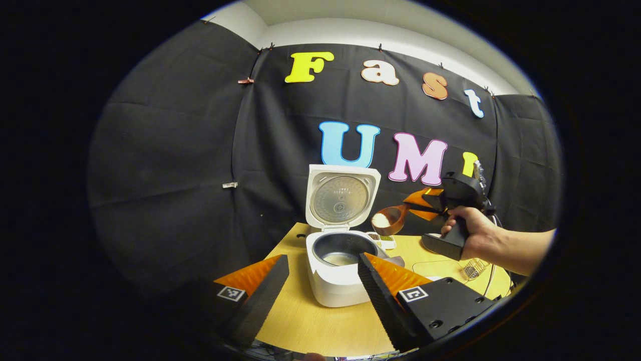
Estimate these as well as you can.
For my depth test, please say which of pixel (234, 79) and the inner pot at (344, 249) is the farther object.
pixel (234, 79)
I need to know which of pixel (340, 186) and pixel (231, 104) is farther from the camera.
pixel (231, 104)
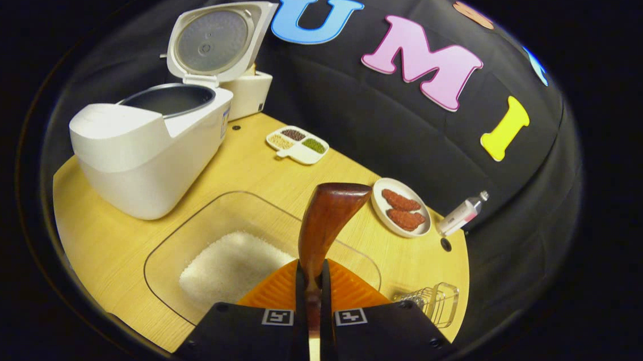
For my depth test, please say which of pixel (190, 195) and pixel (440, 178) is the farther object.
pixel (440, 178)
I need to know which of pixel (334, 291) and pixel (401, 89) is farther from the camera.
pixel (401, 89)
